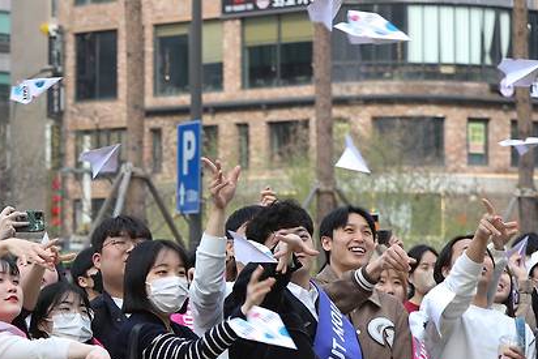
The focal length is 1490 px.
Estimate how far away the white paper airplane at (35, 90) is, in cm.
835.9
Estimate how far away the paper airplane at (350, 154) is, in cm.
855.5
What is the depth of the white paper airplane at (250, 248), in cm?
585.9
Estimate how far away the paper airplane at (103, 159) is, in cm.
963.3
